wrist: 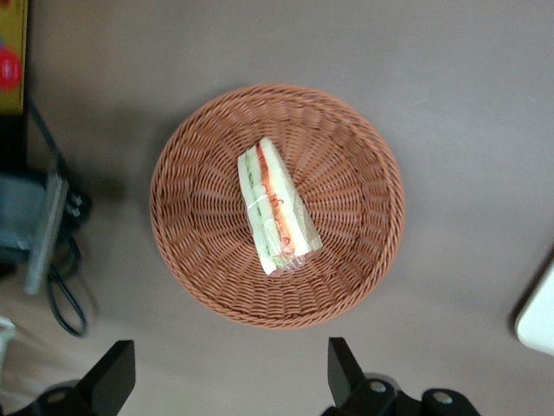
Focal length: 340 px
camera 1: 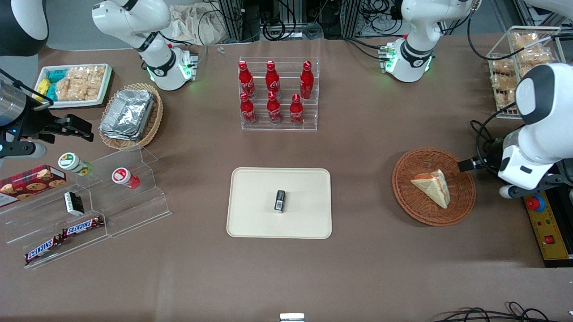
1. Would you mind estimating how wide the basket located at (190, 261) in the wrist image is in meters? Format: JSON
{"value_m": 0.289}
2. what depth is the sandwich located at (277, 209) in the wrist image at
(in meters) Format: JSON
{"value_m": 0.341}
